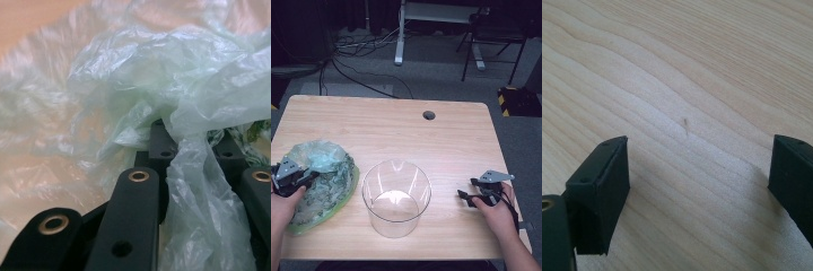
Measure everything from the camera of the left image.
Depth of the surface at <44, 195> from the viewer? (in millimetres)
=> 146 millimetres.
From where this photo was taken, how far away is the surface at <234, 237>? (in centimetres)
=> 6.7 centimetres.
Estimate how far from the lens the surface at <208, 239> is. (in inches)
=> 2.7 inches.
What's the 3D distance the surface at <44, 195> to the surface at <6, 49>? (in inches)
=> 7.9 inches.
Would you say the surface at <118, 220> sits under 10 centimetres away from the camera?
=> Yes.
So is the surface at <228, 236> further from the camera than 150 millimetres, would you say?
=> No.
